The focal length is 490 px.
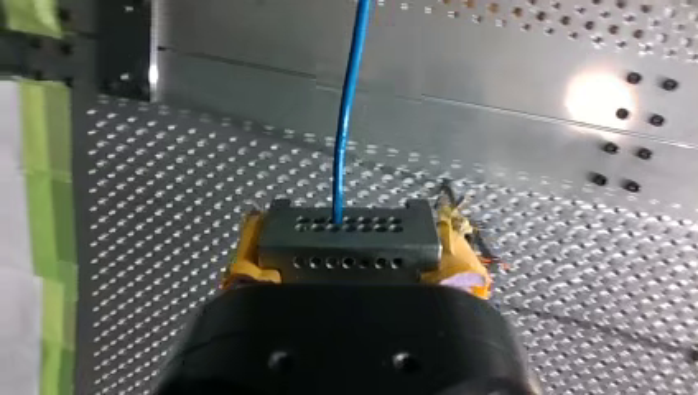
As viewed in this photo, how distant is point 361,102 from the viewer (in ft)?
1.473

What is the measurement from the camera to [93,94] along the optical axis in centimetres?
47.2

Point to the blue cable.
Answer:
(349, 106)

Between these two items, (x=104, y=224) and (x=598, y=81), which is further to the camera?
(x=104, y=224)

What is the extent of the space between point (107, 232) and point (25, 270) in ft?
0.384

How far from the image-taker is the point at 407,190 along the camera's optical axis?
471mm

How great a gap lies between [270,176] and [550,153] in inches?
10.28

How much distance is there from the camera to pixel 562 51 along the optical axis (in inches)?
16.40

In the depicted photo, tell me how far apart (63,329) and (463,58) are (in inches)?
20.73

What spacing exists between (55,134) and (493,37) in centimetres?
42.5

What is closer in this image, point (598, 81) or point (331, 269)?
point (331, 269)

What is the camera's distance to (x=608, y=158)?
17.38 inches

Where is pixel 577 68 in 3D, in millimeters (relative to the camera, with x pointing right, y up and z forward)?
(194, 115, 419)

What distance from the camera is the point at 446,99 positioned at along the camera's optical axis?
44.0 centimetres

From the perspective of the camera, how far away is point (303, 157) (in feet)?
1.545

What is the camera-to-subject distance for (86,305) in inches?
21.86

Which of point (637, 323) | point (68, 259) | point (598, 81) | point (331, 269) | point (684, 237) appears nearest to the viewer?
point (331, 269)

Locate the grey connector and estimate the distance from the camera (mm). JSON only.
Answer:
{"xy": [346, 242], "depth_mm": 116}

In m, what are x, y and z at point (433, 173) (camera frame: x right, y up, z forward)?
(0.081, 0.028, 0.463)
